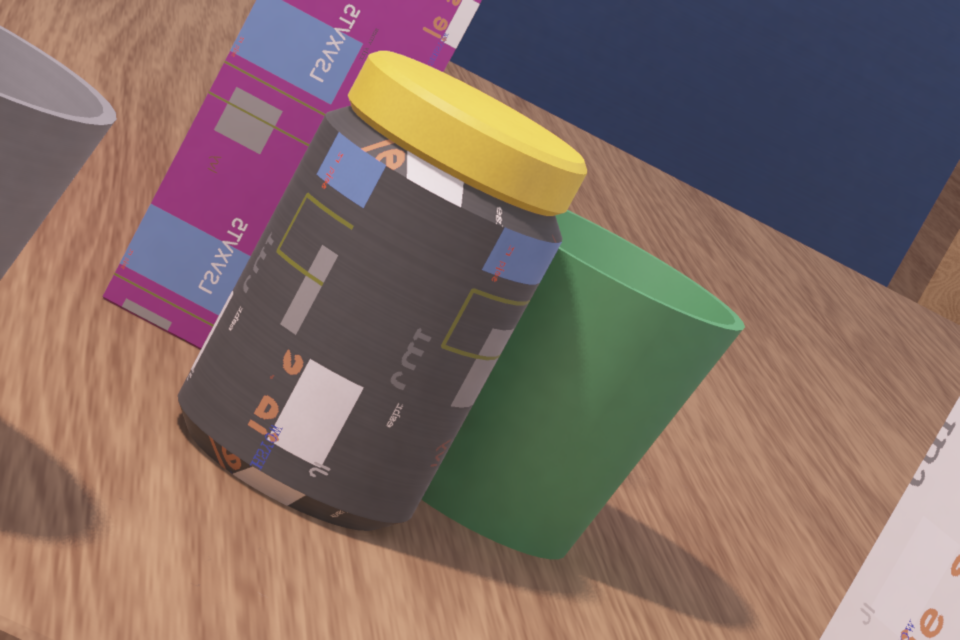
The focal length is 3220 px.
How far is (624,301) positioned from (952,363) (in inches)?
36.45

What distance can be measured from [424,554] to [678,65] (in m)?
2.704

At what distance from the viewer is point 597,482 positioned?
865 millimetres

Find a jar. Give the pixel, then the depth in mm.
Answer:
[380,295], 775 mm

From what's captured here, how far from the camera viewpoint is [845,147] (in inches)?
141.61

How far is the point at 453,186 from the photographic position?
0.773 meters

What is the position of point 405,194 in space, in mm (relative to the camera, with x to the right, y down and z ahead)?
(-18, -30, 771)

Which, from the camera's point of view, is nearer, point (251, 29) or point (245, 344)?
point (245, 344)

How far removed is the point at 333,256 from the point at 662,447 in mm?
347

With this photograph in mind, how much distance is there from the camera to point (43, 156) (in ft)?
2.096

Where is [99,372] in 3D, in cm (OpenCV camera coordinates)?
(-9.7, 1.3, 81.9)

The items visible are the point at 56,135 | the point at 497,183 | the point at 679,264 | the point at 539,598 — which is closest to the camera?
the point at 56,135

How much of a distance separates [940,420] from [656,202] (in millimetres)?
280

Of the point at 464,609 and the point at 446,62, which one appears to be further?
the point at 446,62

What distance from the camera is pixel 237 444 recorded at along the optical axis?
0.786m

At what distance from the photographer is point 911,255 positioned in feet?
10.133

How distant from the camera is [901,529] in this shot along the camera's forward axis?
30.58 inches

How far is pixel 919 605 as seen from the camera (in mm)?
764
